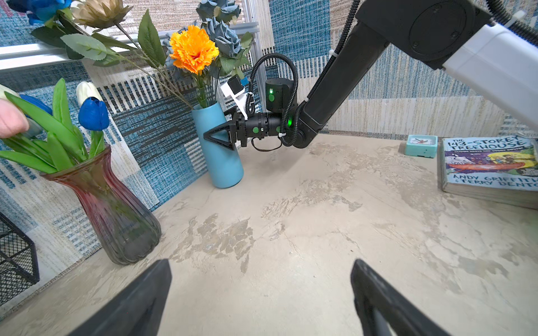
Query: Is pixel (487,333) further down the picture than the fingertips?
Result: yes
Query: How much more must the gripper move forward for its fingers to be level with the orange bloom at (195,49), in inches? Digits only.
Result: 14.4
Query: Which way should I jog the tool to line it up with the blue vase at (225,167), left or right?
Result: left
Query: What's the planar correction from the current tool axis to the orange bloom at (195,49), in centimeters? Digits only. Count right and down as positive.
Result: (-12.0, -10.7)
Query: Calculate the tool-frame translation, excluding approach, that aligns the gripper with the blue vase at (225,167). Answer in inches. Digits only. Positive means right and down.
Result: (-3.4, 6.1)
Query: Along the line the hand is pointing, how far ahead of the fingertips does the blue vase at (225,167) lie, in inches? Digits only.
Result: 15.5
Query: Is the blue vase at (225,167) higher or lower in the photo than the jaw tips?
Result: higher
